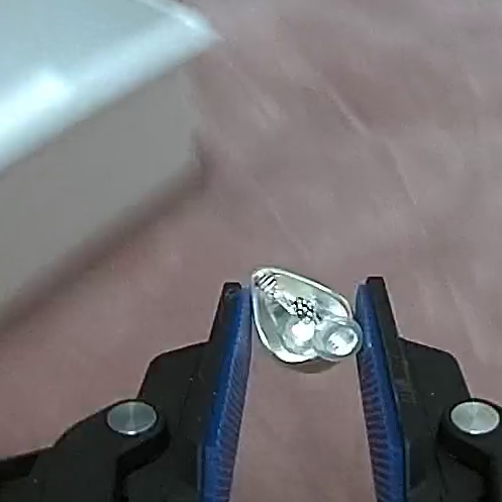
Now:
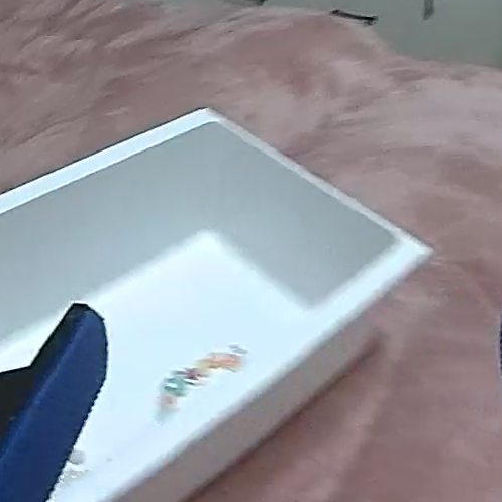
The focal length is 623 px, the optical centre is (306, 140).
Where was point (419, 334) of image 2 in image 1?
[264, 154]
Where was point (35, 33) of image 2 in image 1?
out of view
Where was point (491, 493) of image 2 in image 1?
hidden
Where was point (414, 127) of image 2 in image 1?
out of view
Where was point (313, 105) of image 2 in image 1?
out of view
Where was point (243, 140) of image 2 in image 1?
out of view
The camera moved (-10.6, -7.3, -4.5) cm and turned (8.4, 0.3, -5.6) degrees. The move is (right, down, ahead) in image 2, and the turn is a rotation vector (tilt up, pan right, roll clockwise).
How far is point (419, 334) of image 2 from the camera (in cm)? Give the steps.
Same point in image 1: (264, 154)
Lens distortion: too large to triangulate
Depth by eye ≈ 40.3 cm
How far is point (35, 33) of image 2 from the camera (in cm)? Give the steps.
Same point in image 1: out of view, so can't triangulate
Depth by eye ≈ 83.8 cm
